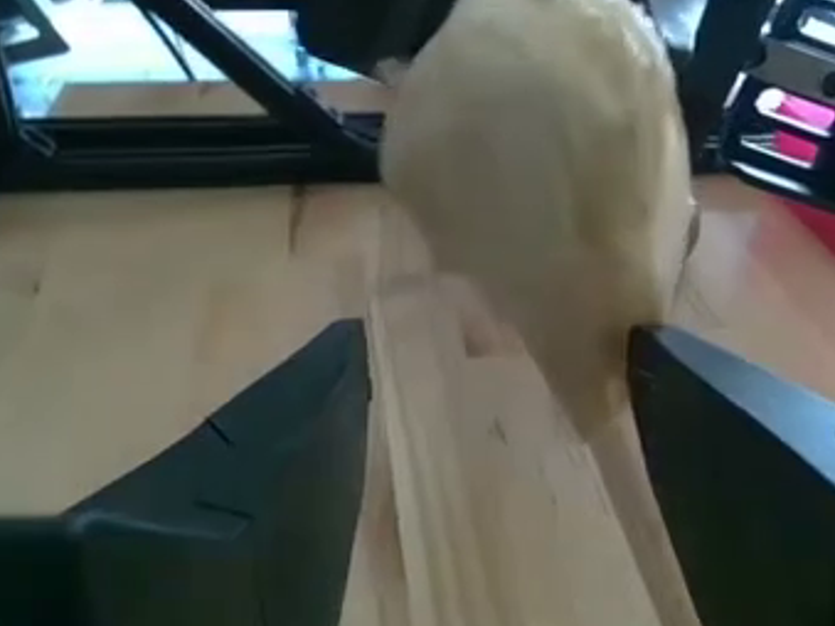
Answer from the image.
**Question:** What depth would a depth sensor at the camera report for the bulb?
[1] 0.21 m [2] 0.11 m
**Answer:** 2

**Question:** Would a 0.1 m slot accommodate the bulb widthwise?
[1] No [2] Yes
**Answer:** 2

